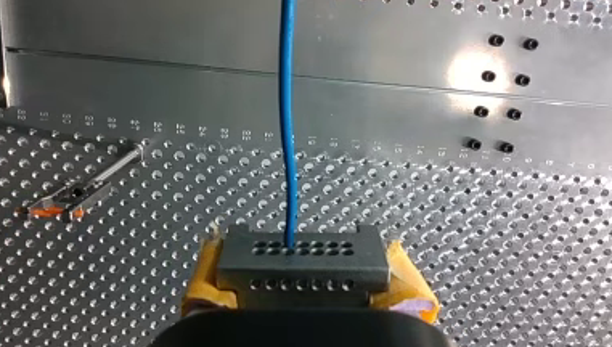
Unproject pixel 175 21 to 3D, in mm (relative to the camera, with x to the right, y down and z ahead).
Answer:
(-109, -127, 409)

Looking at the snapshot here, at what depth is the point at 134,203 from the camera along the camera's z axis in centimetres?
45.2

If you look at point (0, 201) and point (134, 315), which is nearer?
point (0, 201)

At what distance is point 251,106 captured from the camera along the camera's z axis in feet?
1.41

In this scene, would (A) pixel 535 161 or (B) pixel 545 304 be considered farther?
(B) pixel 545 304

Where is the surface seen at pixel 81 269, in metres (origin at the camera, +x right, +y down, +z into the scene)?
(-0.220, 0.094, 0.469)

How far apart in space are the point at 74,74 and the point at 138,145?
79 mm

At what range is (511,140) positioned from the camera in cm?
44.6

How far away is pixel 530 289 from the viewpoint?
0.49 meters

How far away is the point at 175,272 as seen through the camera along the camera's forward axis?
476 millimetres

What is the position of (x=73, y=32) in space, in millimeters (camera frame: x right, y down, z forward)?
(-196, -118, 409)

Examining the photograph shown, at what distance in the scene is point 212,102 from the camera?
0.43 metres

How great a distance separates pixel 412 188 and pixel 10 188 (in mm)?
374

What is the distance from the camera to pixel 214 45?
416 mm

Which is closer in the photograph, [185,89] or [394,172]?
[185,89]

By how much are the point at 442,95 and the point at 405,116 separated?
0.04 metres

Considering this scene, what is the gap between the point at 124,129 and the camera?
0.43 m

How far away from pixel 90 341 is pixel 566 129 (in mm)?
506

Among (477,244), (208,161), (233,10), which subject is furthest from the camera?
(477,244)

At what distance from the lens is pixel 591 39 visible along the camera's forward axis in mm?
423

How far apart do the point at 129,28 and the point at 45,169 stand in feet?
0.50

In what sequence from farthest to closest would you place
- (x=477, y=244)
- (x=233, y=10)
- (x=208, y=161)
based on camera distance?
(x=477, y=244) → (x=208, y=161) → (x=233, y=10)

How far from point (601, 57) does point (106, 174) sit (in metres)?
0.42
